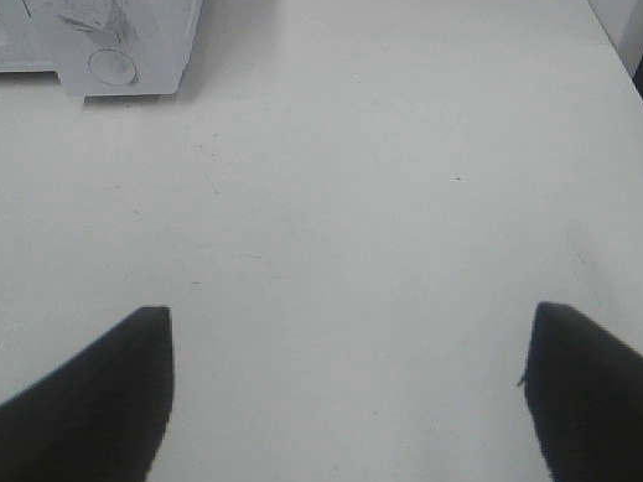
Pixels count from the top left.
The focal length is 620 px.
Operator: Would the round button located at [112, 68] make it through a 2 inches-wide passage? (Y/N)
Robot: Y
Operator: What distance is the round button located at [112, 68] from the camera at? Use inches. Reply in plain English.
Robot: The range from the camera to the round button located at [112, 68] is 19.8 inches.
